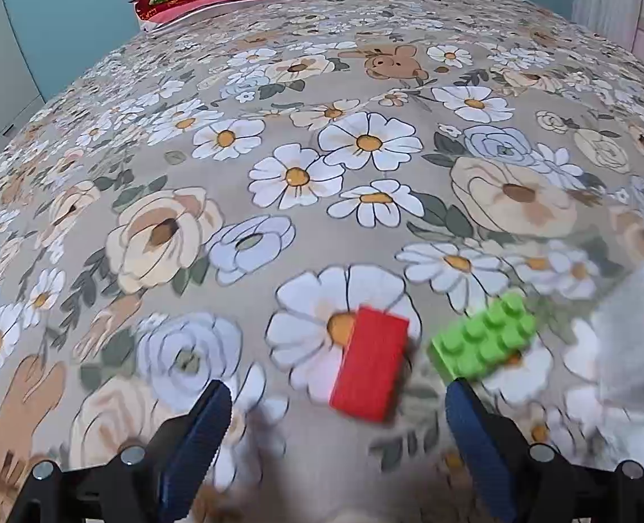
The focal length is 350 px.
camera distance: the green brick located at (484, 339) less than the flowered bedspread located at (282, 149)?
yes

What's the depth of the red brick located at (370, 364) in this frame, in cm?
The depth is 11.9 centimeters.

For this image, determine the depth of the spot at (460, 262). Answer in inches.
Close to 6.4 inches.

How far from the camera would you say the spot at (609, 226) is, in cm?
I'd estimate 17.0 centimeters.

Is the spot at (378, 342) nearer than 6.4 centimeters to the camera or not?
no

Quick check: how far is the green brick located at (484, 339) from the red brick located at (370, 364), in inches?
Roughly 1.8 inches.

